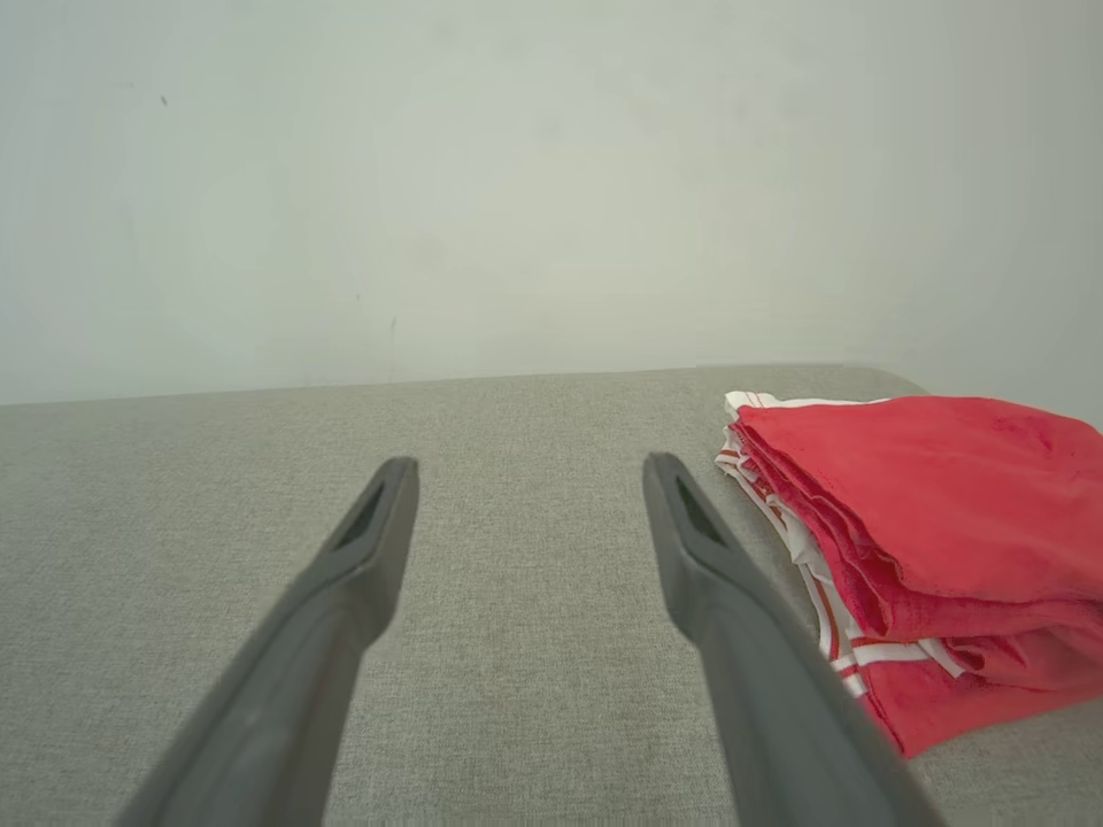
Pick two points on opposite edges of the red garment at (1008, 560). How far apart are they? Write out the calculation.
Actual size ≈ 15.3 cm
Edges: (964, 398), (1049, 709)
Apparent size = √((1049 − 964)² + (709 − 398)²) = 322 px
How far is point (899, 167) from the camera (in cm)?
57.9
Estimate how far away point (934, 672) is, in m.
0.22
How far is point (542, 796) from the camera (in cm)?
20.2
